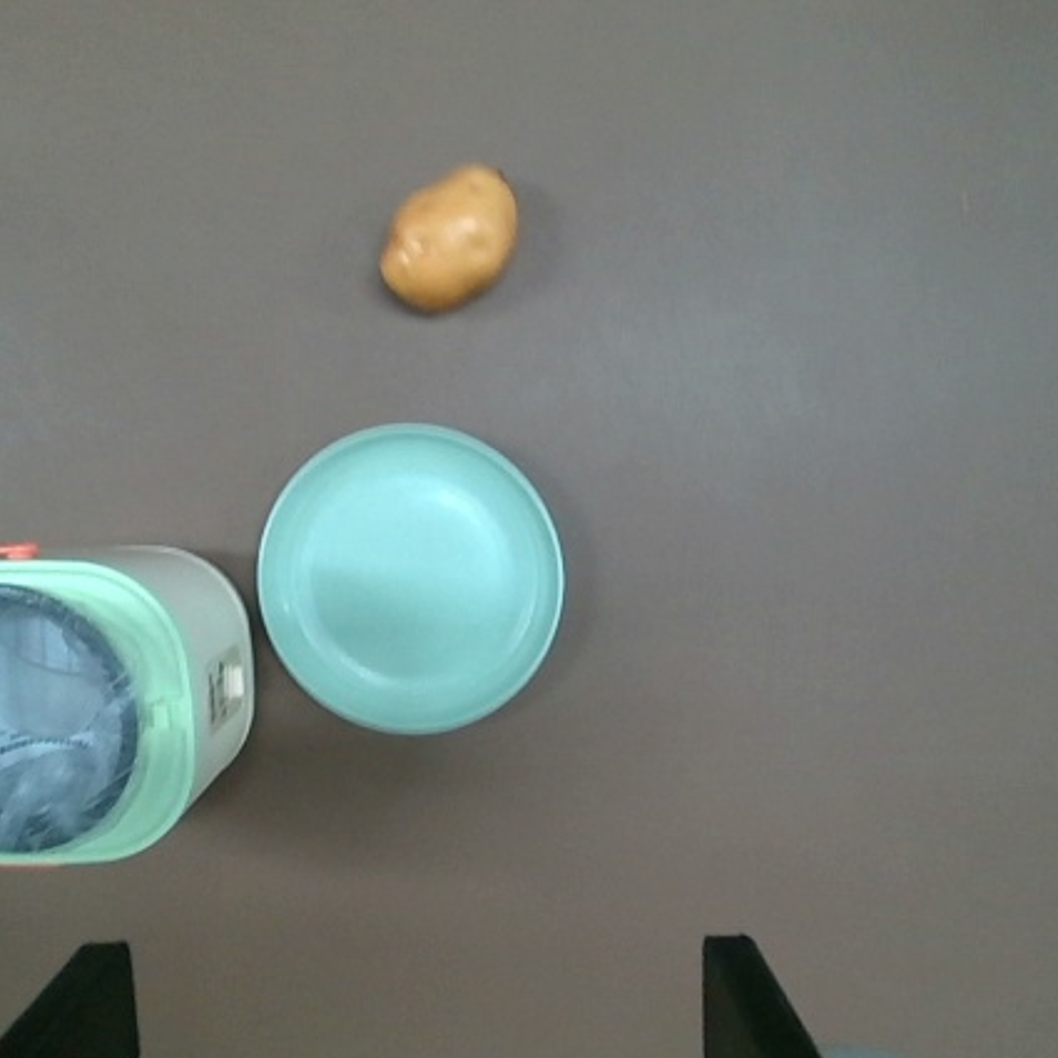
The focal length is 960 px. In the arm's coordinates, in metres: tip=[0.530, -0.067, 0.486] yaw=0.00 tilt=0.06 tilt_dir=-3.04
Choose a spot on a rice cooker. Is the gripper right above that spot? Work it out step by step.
Rice cooker: at (56, 710)
Where the gripper would land: (524, 581)
Error right in the image ≈ -0.242 m
Error up in the image ≈ -0.047 m
Image right, in the arm's axes = (cos(yaw), sin(yaw)) = (cos(0.00), sin(0.00)) = (1.000, 0.000)
Image up, in the arm's axes = (-sin(yaw), cos(yaw)) = (0.000, 1.000)
Move = error right × image right + error up × image up = -0.242 × (1.000, 0.000) + (-0.047) × (0.000, 1.000) = (-0.242, -0.047) m
Goal = tip + move = (0.530, -0.067) + (-0.242, -0.047) = (0.288, -0.114) m
Distance to move = √((-0.242)² + (-0.047)²) = 0.247 m
Lined up (within 0.02 m)? 0.247 ≥ 0.02, so no
